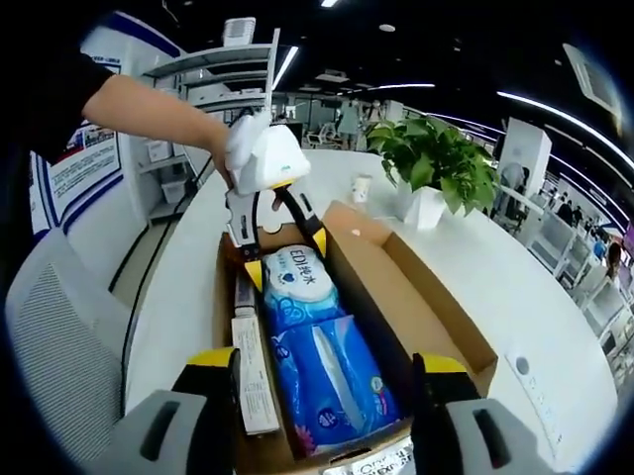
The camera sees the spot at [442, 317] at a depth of 27.3 cm.
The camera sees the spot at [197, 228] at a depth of 43.9 cm.
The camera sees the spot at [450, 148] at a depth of 37.2 cm.
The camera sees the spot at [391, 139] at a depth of 44.6 cm.
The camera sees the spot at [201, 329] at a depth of 24.0 cm.
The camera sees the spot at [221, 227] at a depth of 45.2 cm.
